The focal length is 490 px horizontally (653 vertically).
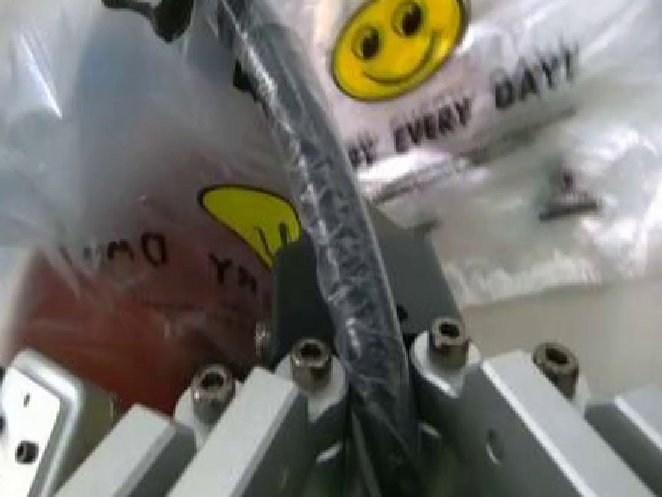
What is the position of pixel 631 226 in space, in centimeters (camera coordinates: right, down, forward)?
(19.5, -1.1, 33.5)

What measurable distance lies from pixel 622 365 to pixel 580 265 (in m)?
0.12

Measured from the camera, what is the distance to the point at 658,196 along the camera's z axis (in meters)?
0.32

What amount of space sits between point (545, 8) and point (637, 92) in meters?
0.07

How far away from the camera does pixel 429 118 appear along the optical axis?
37.6 centimetres

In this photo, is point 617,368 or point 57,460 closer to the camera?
point 57,460

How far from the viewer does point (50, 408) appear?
143 millimetres

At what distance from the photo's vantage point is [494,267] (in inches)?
15.21

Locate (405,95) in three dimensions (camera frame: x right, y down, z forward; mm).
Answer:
(56, -89, 379)

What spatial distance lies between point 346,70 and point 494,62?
0.11 metres

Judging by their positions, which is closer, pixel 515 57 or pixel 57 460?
pixel 57 460

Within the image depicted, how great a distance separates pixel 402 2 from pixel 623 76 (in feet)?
0.49

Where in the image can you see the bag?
(35, 113)

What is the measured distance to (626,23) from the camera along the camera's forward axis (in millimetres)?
315

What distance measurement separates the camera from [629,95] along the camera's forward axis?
12.75 inches

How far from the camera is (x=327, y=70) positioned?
39.8 cm

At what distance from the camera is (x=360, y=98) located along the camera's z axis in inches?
15.58

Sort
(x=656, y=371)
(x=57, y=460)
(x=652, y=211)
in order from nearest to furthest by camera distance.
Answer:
(x=57, y=460), (x=652, y=211), (x=656, y=371)
